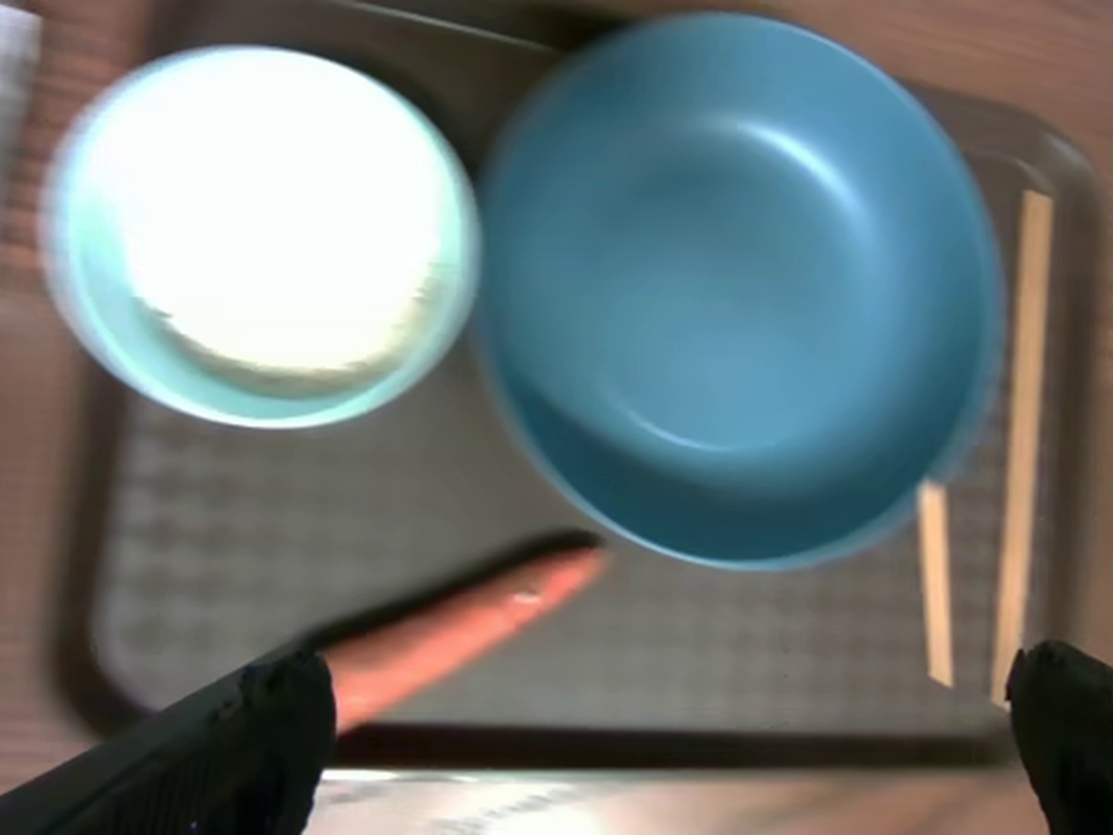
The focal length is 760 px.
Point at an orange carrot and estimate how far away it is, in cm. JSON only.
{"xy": [460, 632], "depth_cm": 26.6}
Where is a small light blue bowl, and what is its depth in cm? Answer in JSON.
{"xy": [263, 233], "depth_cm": 26.4}
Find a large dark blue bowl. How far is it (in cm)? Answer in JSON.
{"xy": [738, 293], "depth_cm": 31.9}
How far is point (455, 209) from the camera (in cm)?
25.2
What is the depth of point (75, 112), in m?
0.264
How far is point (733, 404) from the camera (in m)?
0.317
